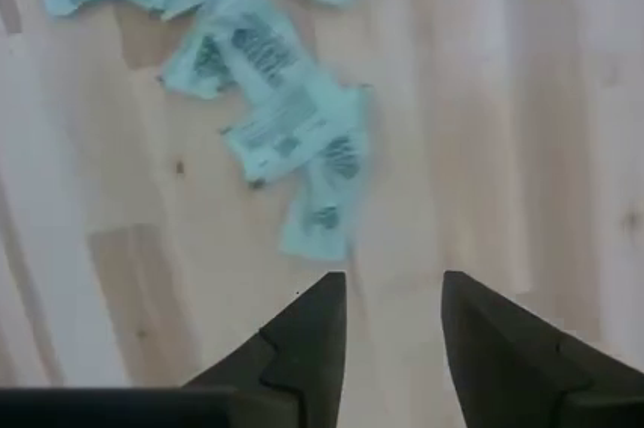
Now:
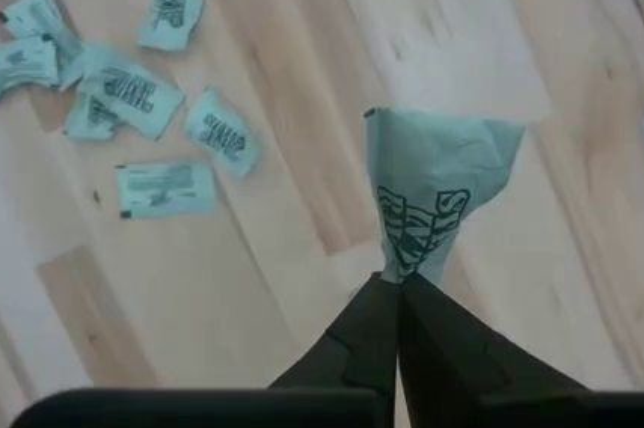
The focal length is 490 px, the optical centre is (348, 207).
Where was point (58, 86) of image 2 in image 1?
[160, 13]
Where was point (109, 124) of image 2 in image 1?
[217, 81]
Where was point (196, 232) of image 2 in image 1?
[296, 242]
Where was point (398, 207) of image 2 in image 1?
moved
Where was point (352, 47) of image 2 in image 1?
[556, 56]
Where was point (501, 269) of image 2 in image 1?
[643, 366]
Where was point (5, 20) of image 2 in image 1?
out of view
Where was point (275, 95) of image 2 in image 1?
[440, 95]
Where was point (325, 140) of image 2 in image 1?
[486, 168]
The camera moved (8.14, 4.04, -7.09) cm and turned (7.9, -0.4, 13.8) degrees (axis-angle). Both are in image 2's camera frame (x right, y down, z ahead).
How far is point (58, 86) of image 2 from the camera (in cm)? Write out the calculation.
Same point in image 1: (160, 13)
Lens distortion: small
With the camera's turn undone = (160, 13) rotated by (-7.9, 0.4, -13.8) degrees = (139, 134)
Shift in x = 139 - 58 = 81 px
Pixels from centre = 139 - 348 = -209 px
Depth = (focal length * move right - pixels from centre * move ahead) / shift = (490 * 8.14 - (-209) * (-7.09)) / 81 = (3988.6 - 1481.81) / 81 = 2506.79 / 81 = 30.9 cm
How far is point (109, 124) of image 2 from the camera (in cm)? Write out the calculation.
Same point in image 1: (217, 81)
Lens distortion: small
With the camera's turn undone = (217, 81) rotated by (-7.9, 0.4, -13.8) degrees = (206, 184)
Shift in x = 206 - 109 = 97 px
Pixels from centre = 206 - 348 = -142 px
Depth = (focal length * move right - pixels from centre * move ahead) / shift = (490 * 8.14 - (-142) * (-7.09)) / 97 = (3988.6 - 1006.78) / 97 = 2981.82 / 97 = 30.7 cm
